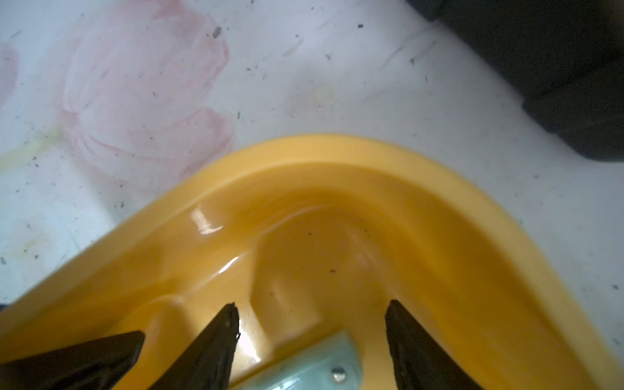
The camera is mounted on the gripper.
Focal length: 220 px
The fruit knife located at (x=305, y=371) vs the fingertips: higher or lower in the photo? lower
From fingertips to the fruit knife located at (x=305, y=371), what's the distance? 2.7 cm
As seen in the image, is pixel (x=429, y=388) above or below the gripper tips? below
